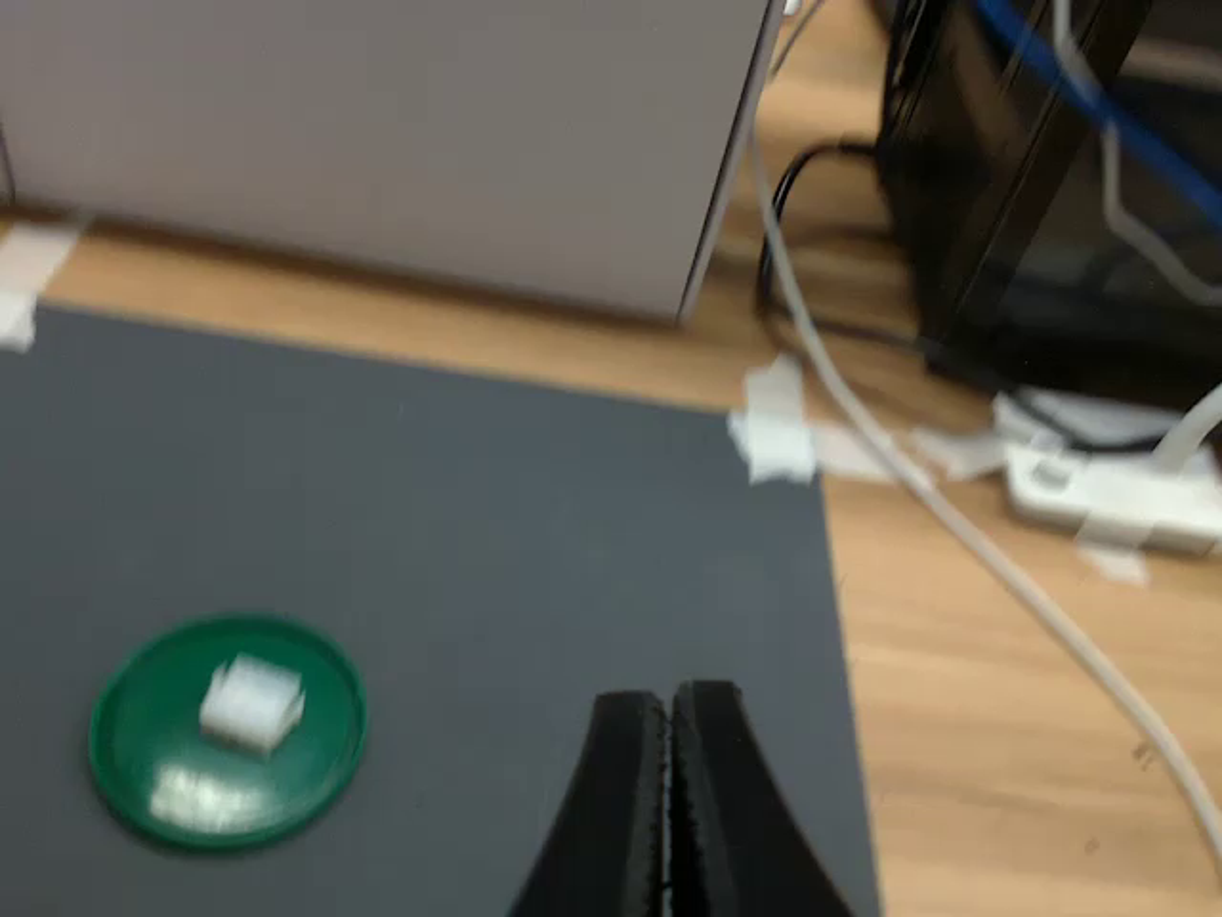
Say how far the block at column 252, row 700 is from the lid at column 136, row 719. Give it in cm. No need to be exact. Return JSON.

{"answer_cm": 4}

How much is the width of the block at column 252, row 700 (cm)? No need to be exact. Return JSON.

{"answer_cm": 3}

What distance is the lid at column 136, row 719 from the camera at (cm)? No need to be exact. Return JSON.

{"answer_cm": 38}

